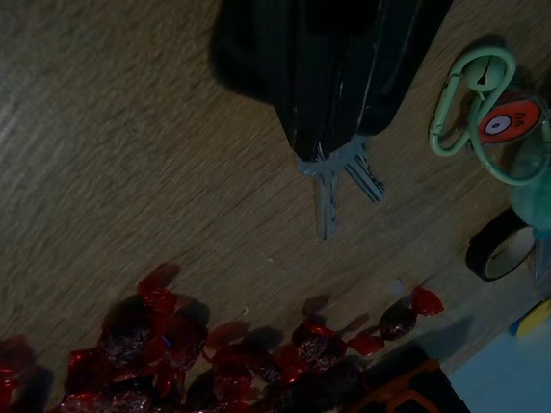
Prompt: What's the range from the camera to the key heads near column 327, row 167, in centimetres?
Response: 14 cm

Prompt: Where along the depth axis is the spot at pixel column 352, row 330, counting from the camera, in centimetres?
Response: 22 cm

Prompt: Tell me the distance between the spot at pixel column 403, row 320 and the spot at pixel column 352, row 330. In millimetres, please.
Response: 31 mm

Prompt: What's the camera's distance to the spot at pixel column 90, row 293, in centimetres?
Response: 13 cm

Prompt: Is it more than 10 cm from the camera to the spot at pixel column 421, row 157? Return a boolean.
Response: true

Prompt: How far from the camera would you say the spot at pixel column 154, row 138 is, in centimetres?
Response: 11 cm

